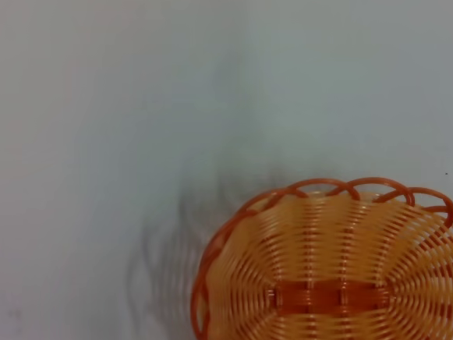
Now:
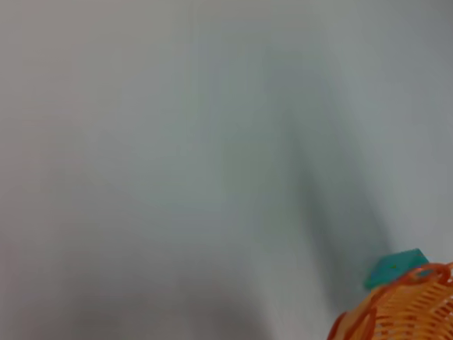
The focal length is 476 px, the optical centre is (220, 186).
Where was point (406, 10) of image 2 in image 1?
out of view
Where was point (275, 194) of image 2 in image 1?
out of view
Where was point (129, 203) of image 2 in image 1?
[375, 84]
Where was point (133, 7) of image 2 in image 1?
out of view
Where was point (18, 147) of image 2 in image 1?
[272, 9]
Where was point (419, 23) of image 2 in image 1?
out of view
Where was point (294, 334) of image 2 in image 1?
out of view
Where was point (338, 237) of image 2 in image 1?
out of view
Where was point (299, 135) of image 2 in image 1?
out of view
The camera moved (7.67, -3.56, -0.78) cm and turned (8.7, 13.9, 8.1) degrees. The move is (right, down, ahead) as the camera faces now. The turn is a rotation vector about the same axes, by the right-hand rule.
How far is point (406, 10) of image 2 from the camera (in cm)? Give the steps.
In image 1: out of view, so can't triangulate
Estimated depth ≈ 51.9 cm
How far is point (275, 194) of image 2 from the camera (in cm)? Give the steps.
In image 1: out of view, so can't triangulate
Estimated depth ≈ 38.1 cm
